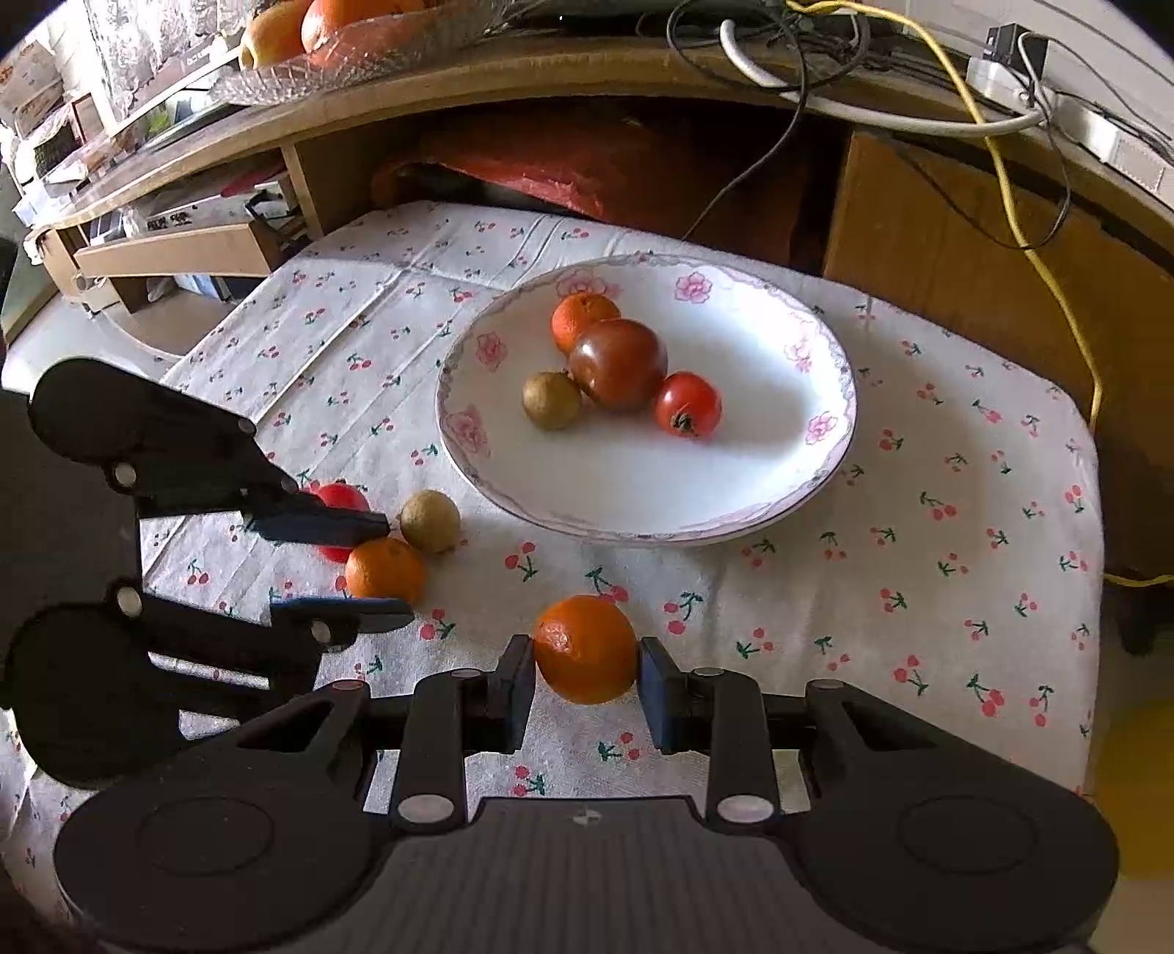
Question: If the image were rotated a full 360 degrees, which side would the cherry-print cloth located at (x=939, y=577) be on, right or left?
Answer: Right.

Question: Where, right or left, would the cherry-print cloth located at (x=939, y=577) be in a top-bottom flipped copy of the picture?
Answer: Right.

